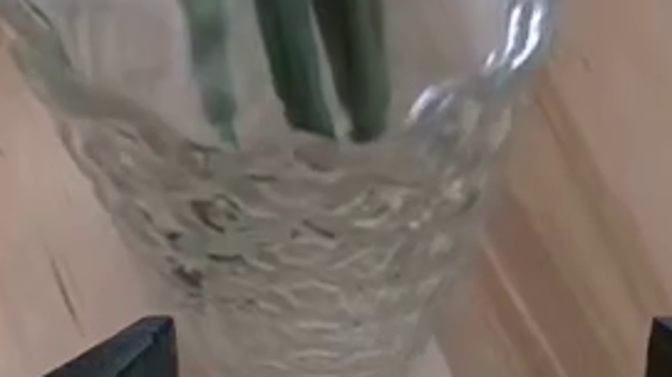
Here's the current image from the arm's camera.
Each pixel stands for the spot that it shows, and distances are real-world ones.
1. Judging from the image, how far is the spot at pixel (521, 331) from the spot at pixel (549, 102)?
about 5.9 centimeters
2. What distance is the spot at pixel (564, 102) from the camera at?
about 19.7 centimeters
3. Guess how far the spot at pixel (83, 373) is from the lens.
about 8.7 centimeters
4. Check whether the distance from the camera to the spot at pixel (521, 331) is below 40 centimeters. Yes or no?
yes
